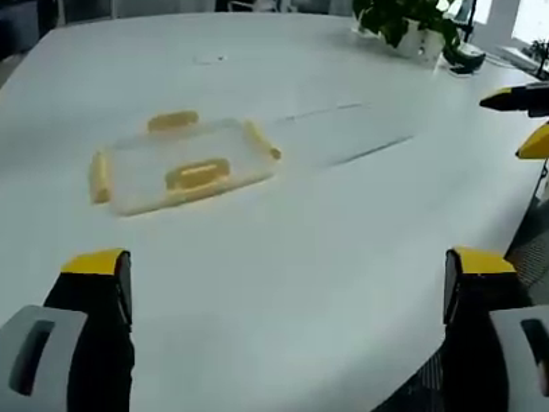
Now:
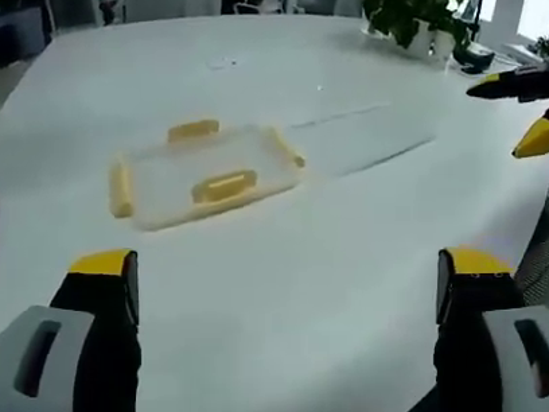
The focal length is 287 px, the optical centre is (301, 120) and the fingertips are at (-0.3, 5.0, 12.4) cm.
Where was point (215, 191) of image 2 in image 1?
[188, 179]
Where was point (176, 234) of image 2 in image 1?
[152, 220]
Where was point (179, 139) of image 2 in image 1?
[158, 129]
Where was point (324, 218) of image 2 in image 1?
[298, 209]
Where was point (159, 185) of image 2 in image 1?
[136, 172]
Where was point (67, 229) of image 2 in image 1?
[49, 214]
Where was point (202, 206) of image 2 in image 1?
[176, 193]
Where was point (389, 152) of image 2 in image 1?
[369, 147]
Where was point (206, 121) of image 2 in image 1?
[185, 113]
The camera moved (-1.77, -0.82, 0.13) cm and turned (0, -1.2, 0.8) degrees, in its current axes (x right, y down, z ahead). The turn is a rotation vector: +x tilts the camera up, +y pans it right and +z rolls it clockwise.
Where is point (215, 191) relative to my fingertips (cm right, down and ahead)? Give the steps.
Same point in image 1: (188, 179)
Lens distortion: too large to triangulate
Depth ≈ 23.4 cm
Right of the camera ≈ -7.4 cm
Down from the camera ≈ 6.2 cm
From the fingertips = (right, down, depth) - fingertips = (-7.4, 6.2, 23.4) - (-0.3, 5.0, 12.4) = (-7.1, 1.2, 11.0) cm
Between the fingers? no
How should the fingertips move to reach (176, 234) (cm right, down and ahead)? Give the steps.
Same point in image 1: (152, 220)
Lens distortion: too large to triangulate
Depth ≈ 21.0 cm
Right of the camera ≈ -10.4 cm
Down from the camera ≈ 9.6 cm
From the fingertips = (right, down, depth) - fingertips = (-10.4, 9.6, 21.0) - (-0.3, 5.0, 12.4) = (-10.1, 4.6, 8.6) cm
Between the fingers? no
